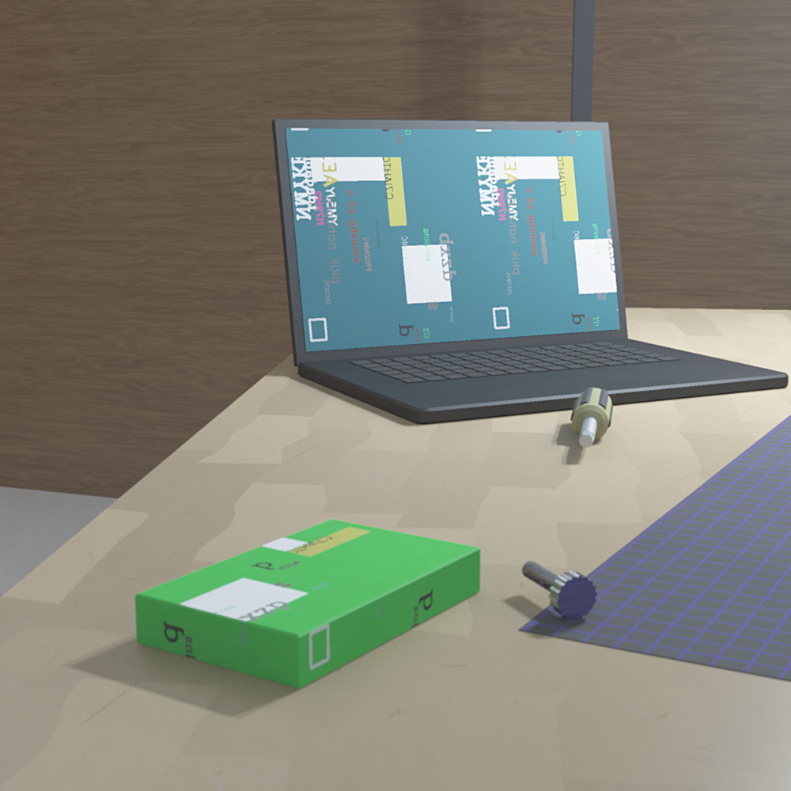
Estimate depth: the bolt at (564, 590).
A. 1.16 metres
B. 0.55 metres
B
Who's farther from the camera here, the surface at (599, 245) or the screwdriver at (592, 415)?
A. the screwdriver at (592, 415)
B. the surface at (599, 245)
B
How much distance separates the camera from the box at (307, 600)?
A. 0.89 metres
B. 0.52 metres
B
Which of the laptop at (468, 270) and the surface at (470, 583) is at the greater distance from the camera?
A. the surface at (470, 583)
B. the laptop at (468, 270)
B
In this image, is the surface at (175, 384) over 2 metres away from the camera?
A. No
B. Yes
B
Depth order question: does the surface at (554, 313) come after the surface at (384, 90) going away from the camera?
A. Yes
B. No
B
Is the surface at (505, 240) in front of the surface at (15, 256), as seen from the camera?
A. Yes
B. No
A
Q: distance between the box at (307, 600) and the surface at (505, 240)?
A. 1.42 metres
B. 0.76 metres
B
